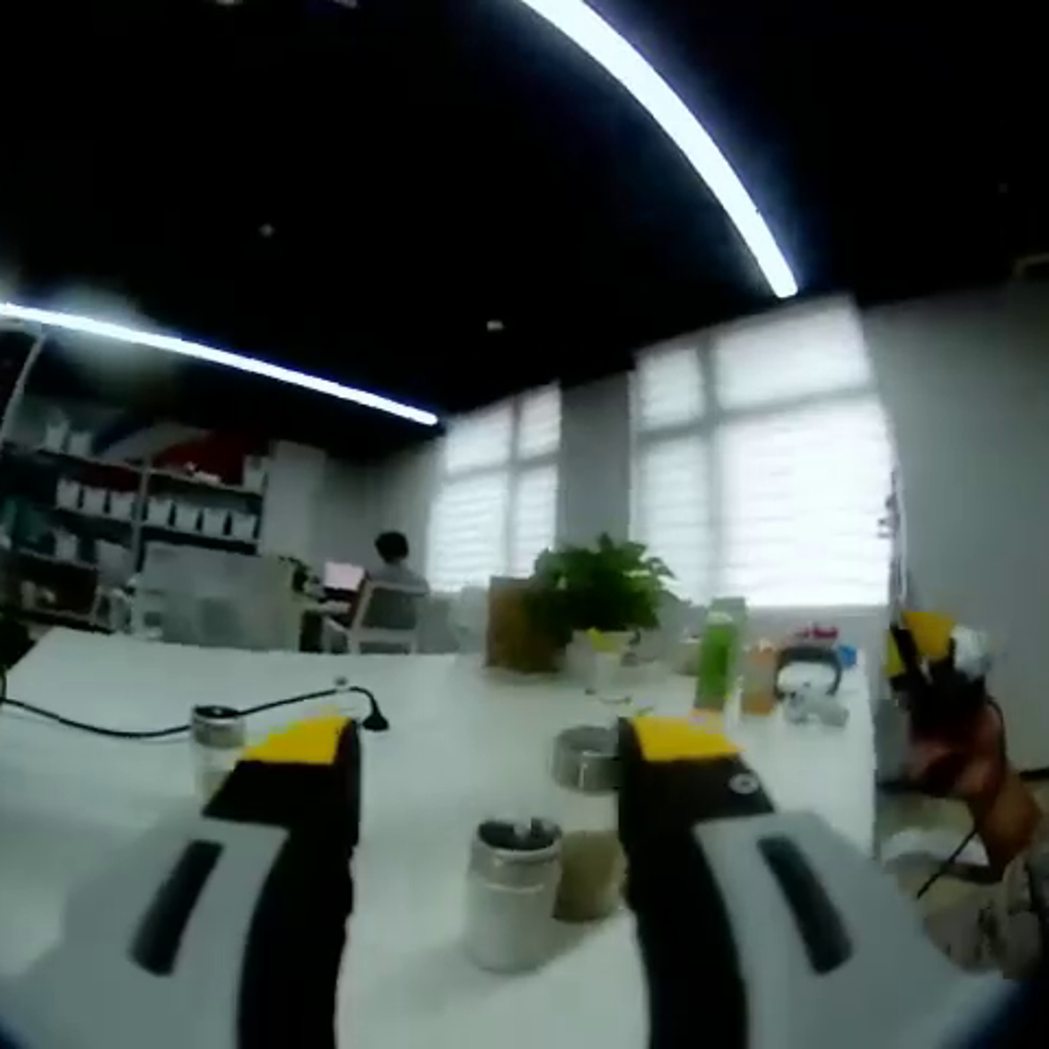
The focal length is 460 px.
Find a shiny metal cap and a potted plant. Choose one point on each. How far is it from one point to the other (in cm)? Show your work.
Shiny metal cap: pixel (588, 748), depth ≈ 23.1 cm
Potted plant: pixel (593, 595), depth ≈ 108.0 cm
Gap in the image plane ≈ 20.1 cm
Depth gap = 108.0 − 23.1 = 84.9 cm
Total distance = √(gap in the image plane² + depth gap²) = √(20.1² + 84.9²) = 87.2 cm
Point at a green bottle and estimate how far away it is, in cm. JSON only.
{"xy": [720, 634], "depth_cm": 78.1}
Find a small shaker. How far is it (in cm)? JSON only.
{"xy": [219, 731], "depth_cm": 26.6}
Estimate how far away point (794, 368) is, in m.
2.161
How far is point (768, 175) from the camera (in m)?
1.469
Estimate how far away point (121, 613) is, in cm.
189.5
